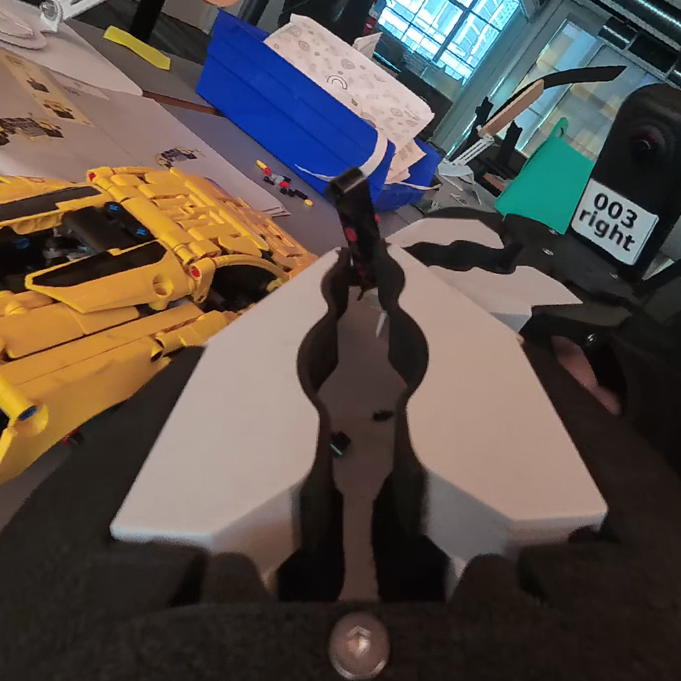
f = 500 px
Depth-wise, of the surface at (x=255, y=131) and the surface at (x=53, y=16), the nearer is the surface at (x=53, y=16).
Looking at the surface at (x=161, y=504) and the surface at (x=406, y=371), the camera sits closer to the surface at (x=161, y=504).
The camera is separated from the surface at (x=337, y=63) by 66.1 centimetres.
